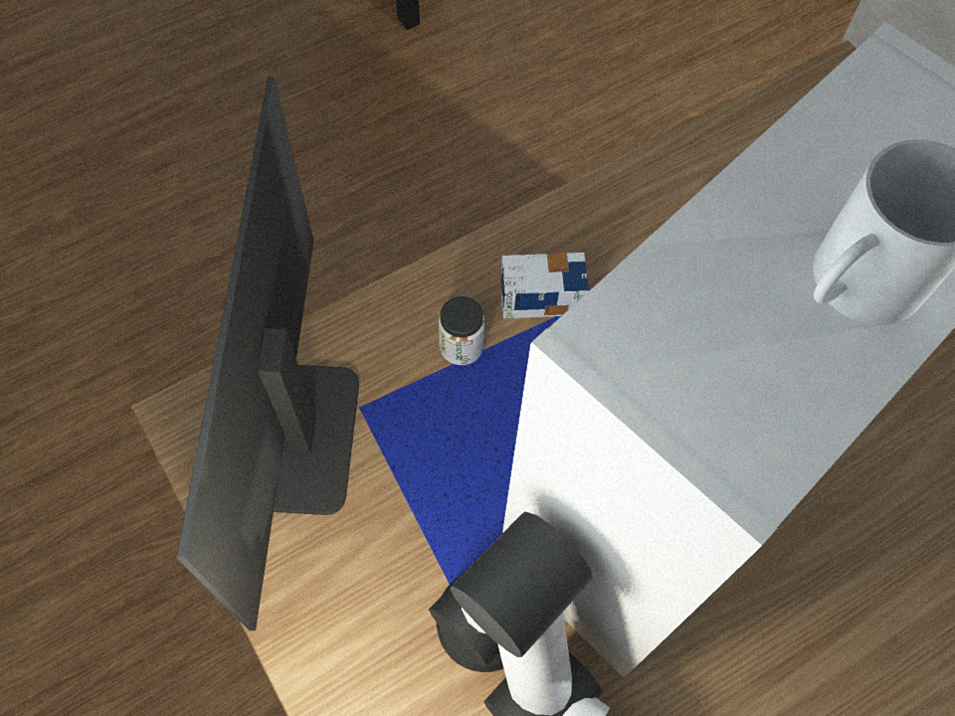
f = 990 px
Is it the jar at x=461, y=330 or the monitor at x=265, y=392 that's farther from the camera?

The jar

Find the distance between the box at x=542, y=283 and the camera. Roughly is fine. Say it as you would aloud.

One hundred forty-two centimetres

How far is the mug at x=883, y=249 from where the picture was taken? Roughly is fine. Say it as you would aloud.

Sixty-nine centimetres

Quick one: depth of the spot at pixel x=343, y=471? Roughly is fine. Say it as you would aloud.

One hundred thirty-six centimetres

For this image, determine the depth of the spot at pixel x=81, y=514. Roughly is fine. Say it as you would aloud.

Two hundred thirty centimetres

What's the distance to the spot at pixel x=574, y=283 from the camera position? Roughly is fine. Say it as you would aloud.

One hundred forty-two centimetres

